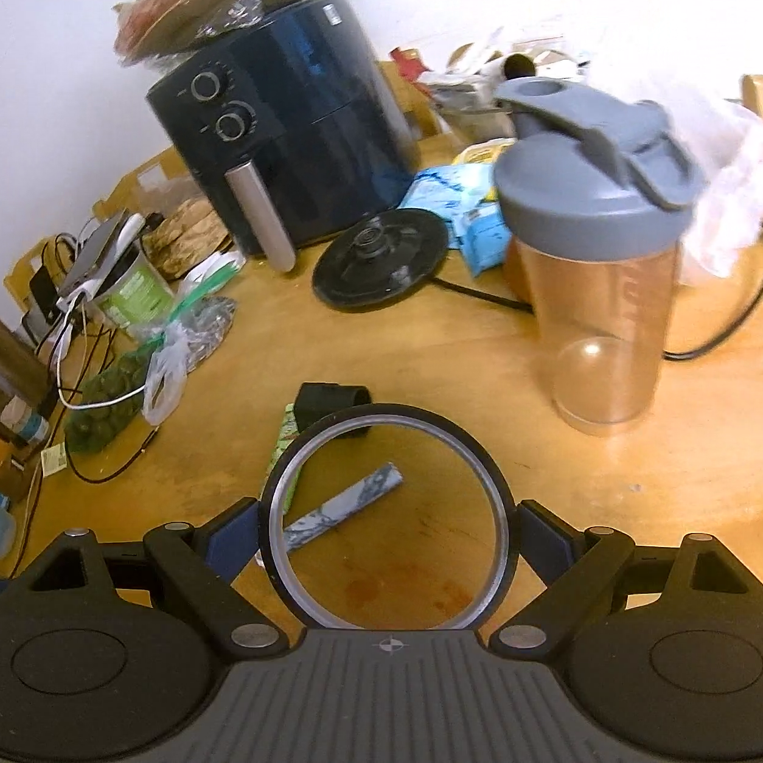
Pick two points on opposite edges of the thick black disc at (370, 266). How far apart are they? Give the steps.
Actual size ≈ 14.6 cm
Endpoints: (318, 296), (444, 224)
Size in pixels = √((444 − 318)² + (296 − 224)²) = 145 px
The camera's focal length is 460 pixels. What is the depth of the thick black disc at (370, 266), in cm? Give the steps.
Distance from the camera = focal length × actual size ÷ size in pixels = 460 × 14.6 ÷ 145 = 46.3 cm
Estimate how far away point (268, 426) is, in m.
0.387
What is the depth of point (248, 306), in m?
0.519
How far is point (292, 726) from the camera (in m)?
0.040
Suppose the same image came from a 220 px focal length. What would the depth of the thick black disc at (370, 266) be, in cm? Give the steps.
Distance from the camera = focal length × actual size ÷ size in pixels = 220 × 14.6 ÷ 145 = 22.2 cm
